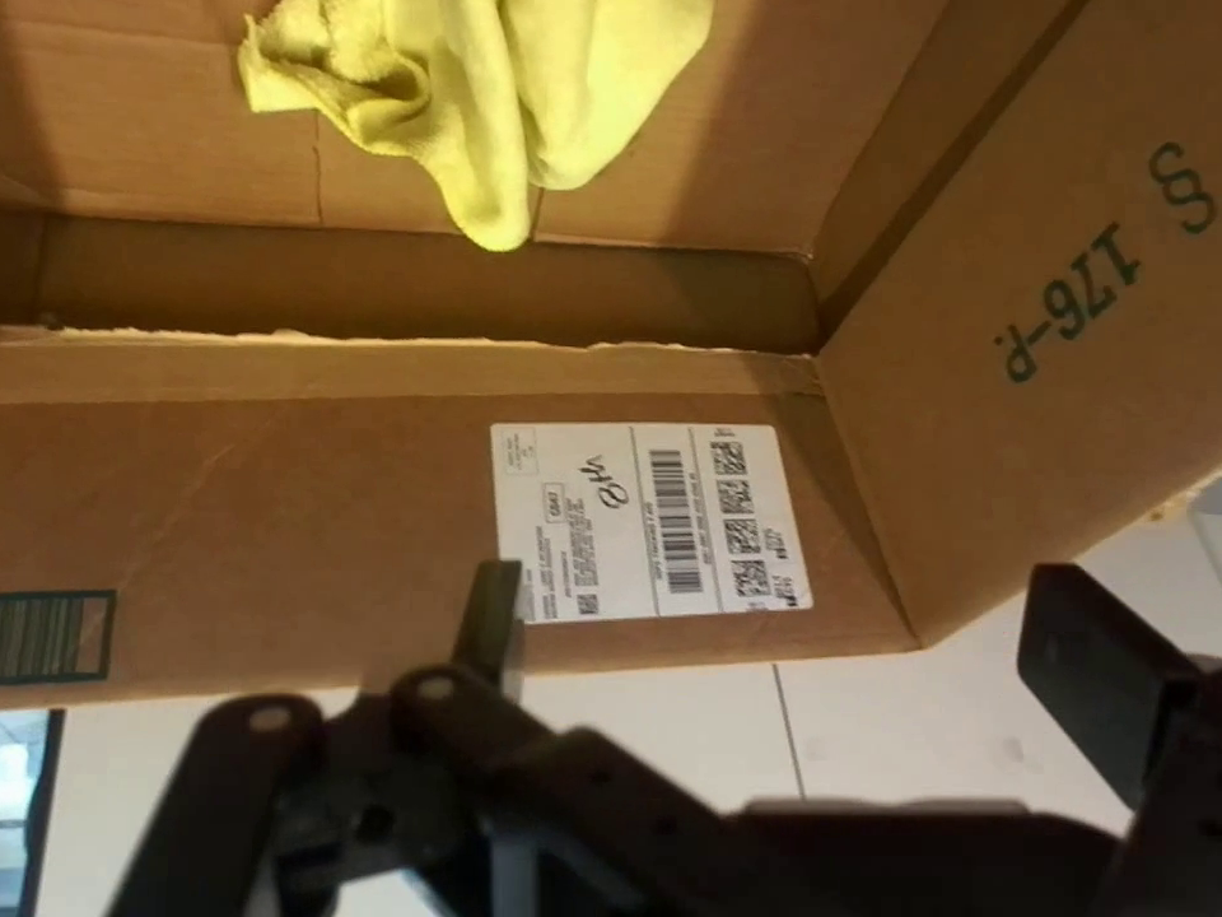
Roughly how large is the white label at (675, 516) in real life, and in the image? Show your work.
Actual size ~ 13.4 cm
Endpoints: (498, 524), (792, 511)
Size in the image = sqrt((792 - 498)**2 + (524 - 511)**2) = 294 px
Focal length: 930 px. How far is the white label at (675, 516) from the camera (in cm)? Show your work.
Distance from the camera = focal length * actual size / size in the image = 930 * 13.4 / 294 = 42.4 cm
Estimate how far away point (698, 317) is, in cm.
48.3
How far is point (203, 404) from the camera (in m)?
0.40
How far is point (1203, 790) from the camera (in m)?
0.09
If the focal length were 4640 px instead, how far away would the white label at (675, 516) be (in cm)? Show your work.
Distance from the camera = focal length * actual size / size in the image = 4640 * 13.4 / 294 = 211.5 cm
